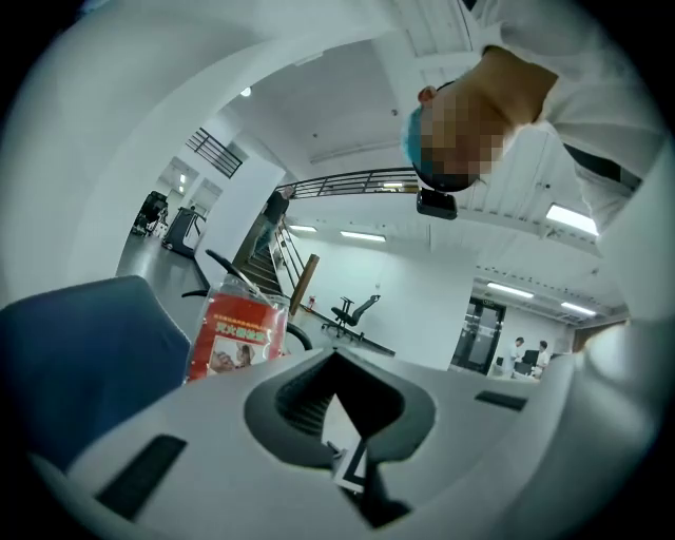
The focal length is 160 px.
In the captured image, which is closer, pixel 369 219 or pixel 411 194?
pixel 411 194

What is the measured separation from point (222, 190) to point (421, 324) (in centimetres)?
661.0

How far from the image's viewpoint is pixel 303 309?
3.956 meters

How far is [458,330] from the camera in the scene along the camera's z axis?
2.321 metres

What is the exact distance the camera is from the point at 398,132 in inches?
144.91

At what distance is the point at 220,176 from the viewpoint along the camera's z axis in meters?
4.015

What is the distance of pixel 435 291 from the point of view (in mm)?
2775

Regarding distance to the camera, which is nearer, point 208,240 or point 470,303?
point 208,240

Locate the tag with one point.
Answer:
[237,339]

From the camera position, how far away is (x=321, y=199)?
3.550 metres

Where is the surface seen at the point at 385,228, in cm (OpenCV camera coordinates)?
(108.8, -90.6, 335.9)

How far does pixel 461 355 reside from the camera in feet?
12.678

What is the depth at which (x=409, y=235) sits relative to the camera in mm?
3248

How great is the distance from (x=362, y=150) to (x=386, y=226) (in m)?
3.522

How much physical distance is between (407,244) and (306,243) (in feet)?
9.949

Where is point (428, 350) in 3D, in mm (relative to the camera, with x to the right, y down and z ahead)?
(1675, 1473, 2461)

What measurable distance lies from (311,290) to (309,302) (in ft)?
1.120

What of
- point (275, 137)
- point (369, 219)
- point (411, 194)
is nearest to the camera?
point (411, 194)
